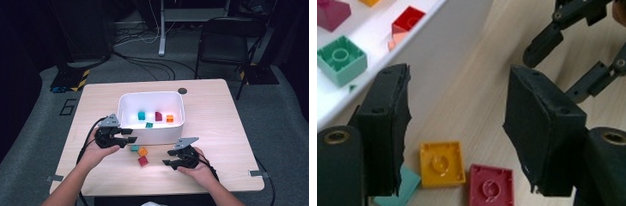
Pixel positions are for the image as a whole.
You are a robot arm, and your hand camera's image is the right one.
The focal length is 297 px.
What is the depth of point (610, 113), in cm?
27.3
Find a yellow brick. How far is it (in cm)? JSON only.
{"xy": [441, 162], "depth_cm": 22.5}
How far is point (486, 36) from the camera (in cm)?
31.4
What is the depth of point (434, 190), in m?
0.221
